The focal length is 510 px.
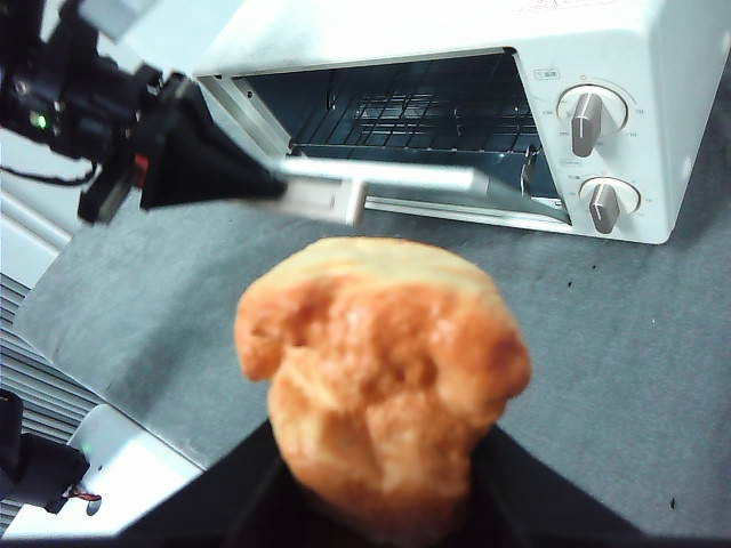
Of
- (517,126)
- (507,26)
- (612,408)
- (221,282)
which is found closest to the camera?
(507,26)

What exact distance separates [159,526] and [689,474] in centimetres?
32.8

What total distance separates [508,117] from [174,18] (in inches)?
39.88

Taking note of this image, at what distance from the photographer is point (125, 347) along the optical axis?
2.017 ft

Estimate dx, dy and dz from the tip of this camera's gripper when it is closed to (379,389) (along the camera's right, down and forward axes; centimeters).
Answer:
(0.0, -1.2, -4.7)

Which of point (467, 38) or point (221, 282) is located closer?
point (467, 38)

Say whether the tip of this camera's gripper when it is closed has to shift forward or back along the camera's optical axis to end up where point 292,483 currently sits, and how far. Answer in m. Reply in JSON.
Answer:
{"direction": "back", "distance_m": 0.032}

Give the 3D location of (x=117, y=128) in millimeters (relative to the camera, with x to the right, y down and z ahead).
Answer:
(-163, -91, 328)

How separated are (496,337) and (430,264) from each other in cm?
2.1

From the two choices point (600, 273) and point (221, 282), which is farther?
point (221, 282)

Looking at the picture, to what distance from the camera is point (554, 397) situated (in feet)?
1.19

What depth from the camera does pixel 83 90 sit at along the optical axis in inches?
12.48

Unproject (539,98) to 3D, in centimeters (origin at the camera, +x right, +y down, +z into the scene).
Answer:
(9.2, -9.7, 29.0)

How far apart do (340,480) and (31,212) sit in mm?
1607

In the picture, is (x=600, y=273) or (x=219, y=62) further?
(x=219, y=62)

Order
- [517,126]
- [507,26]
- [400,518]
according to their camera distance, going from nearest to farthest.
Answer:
[400,518] → [507,26] → [517,126]

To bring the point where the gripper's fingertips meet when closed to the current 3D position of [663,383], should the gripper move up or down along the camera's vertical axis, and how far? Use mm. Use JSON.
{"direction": "down", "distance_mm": 42}

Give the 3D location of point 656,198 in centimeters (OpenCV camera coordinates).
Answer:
(17.3, -4.6, 31.9)

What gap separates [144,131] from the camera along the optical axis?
32.3 cm

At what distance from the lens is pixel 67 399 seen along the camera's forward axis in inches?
57.74

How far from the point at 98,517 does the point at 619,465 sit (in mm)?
463

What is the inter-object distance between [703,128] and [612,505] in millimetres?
271

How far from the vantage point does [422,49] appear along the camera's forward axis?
0.30 m

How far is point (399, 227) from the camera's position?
51.4 centimetres

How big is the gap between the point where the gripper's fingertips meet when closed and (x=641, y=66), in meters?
0.21

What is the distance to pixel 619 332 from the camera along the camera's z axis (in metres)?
0.36

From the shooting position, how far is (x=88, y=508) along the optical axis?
0.50 m
